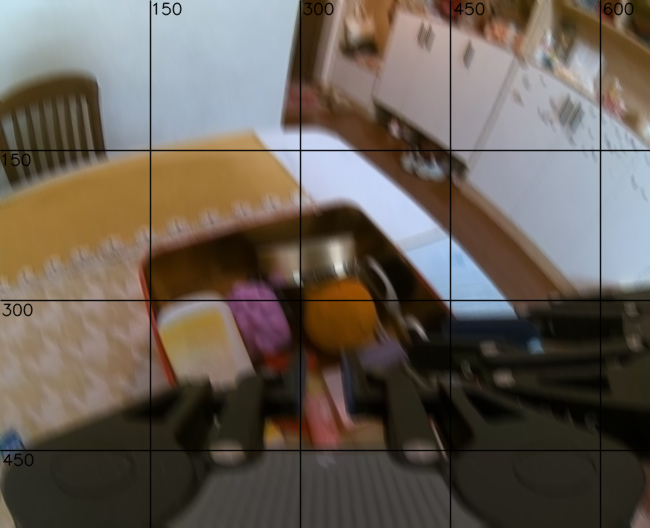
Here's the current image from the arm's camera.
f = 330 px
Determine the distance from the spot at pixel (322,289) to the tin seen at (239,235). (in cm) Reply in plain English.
About 7.6 centimetres apart.

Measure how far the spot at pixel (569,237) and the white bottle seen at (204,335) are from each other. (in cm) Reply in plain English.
188.2 centimetres or so.

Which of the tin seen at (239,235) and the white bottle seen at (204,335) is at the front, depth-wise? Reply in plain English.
The white bottle is nearer.

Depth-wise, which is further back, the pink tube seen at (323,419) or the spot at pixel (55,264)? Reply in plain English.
The farther one is the spot at pixel (55,264).

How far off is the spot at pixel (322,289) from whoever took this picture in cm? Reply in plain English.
22.0 centimetres.

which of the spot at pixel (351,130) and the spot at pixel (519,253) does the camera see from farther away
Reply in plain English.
The spot at pixel (351,130) lies farther out.

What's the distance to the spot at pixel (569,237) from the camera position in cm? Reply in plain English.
About 142.2 centimetres from the camera.

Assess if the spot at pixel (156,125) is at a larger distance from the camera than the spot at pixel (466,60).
no

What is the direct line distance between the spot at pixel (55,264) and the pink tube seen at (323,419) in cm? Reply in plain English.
About 28.8 centimetres.

